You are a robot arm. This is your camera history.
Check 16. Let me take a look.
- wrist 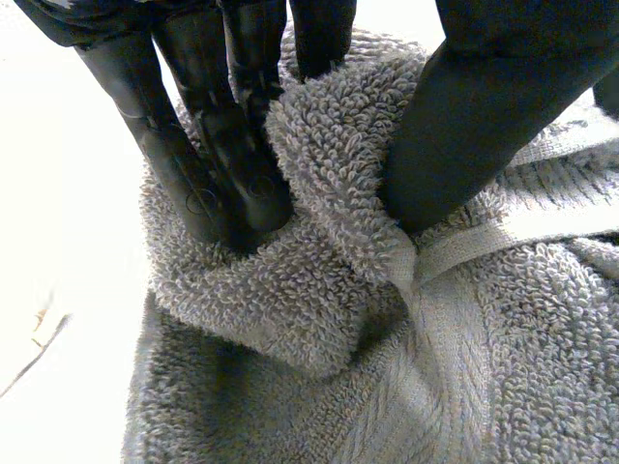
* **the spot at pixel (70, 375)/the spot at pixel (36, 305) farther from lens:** the spot at pixel (36, 305)
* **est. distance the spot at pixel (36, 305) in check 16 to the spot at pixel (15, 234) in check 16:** 72 mm
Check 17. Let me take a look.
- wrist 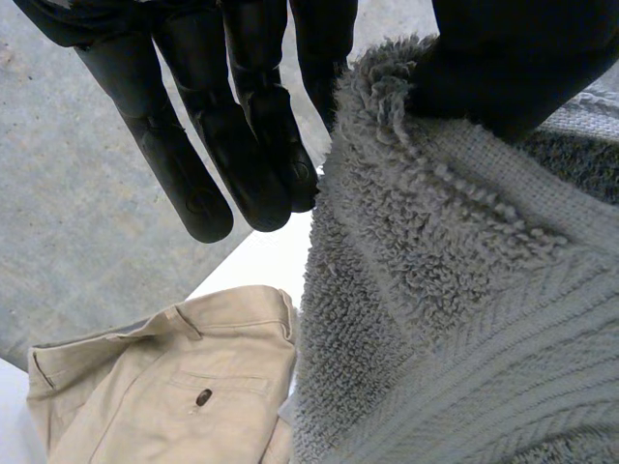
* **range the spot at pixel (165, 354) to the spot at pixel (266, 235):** 258 mm
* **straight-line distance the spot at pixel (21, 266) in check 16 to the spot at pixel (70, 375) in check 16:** 117 mm
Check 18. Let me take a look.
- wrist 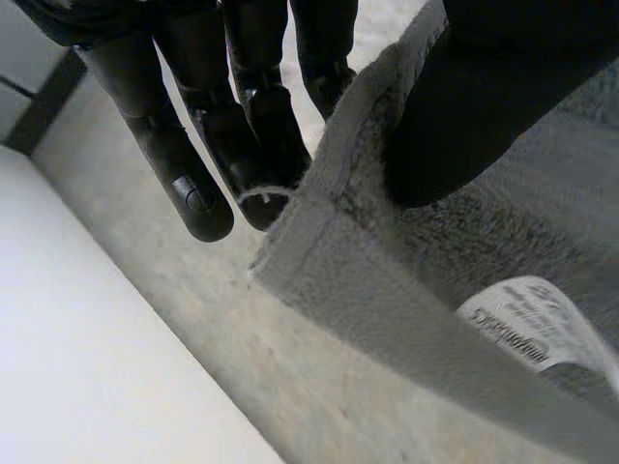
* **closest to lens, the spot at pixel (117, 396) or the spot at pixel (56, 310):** the spot at pixel (117, 396)
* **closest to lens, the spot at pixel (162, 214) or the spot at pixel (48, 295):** the spot at pixel (48, 295)
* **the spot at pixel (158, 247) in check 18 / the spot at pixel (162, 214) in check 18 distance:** 76 mm
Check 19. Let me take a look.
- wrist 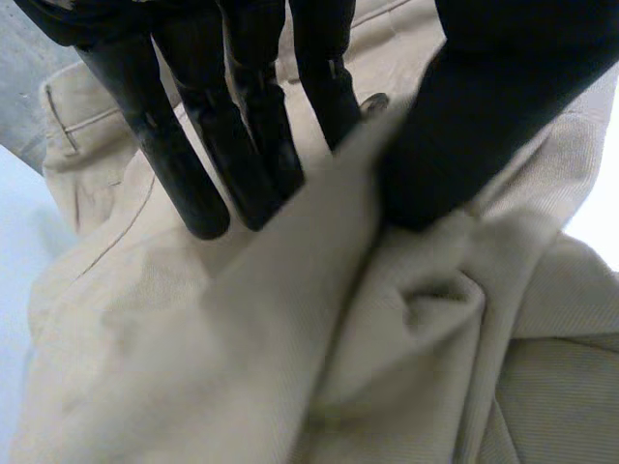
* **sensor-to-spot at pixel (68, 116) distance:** 284 mm
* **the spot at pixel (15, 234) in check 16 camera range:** 300 mm
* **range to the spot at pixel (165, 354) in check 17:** 403 mm
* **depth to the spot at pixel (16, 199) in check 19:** 378 mm
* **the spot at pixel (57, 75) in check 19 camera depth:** 273 mm
